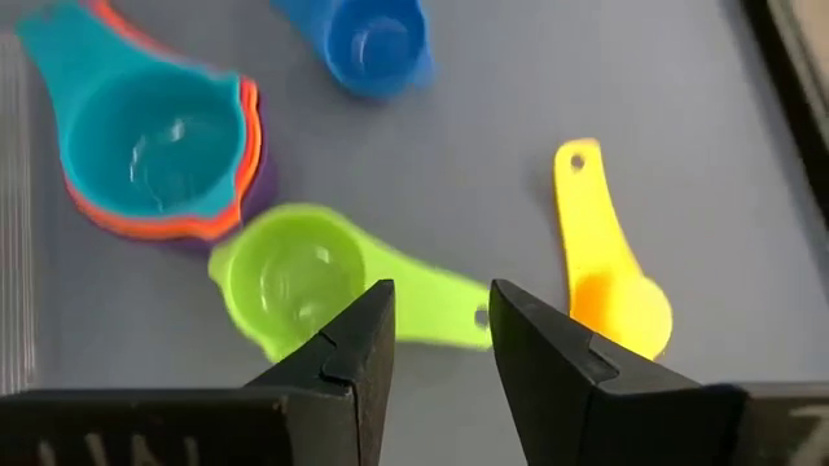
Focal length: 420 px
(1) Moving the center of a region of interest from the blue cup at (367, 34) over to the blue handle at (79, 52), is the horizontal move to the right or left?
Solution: Left.
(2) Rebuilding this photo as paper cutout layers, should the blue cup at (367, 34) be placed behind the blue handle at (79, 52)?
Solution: Yes.
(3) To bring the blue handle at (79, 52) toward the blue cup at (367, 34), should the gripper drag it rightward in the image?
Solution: Yes.
